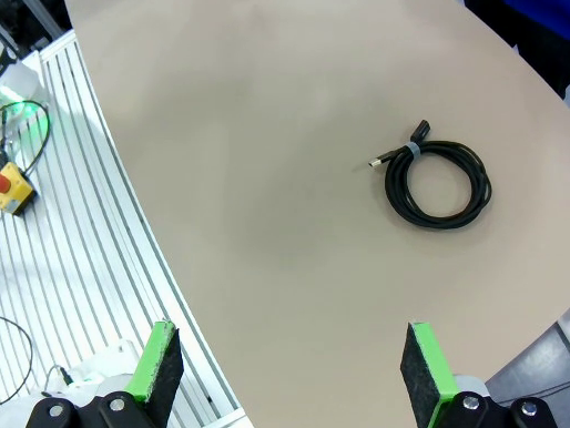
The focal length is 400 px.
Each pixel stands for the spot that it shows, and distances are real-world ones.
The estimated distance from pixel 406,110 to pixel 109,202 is 53.0 centimeters.
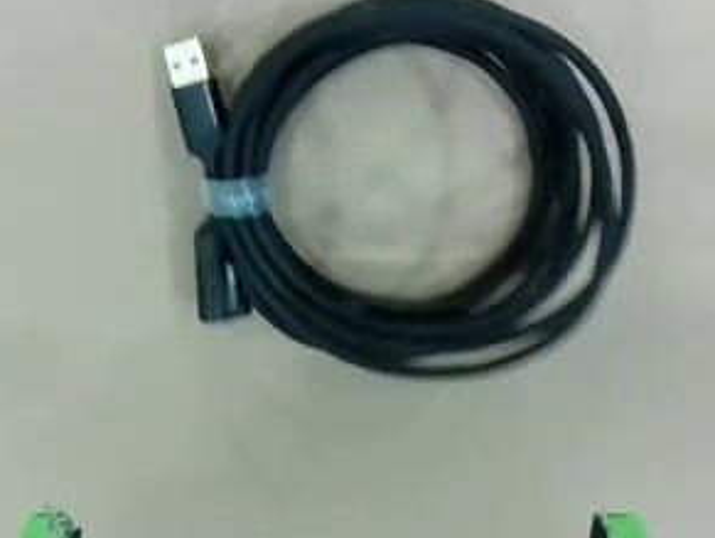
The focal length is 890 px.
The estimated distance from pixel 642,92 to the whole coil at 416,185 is 8.5 centimeters.
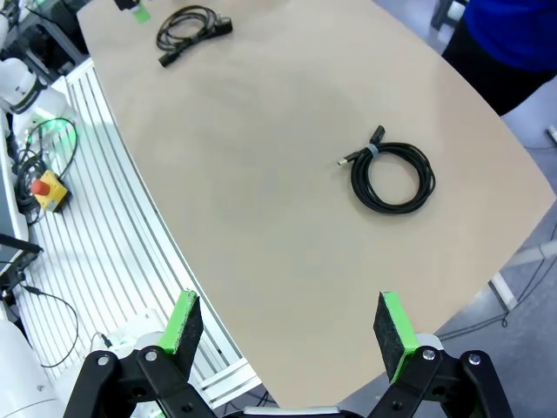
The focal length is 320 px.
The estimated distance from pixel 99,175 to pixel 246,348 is 56.1 centimeters.
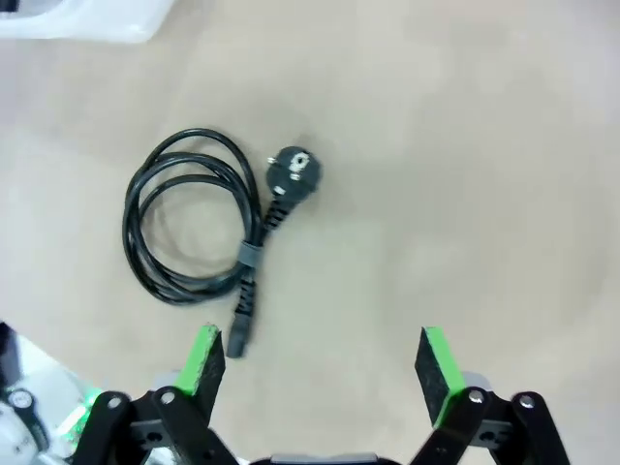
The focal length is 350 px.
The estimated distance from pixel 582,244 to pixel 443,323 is 14.2 centimeters.
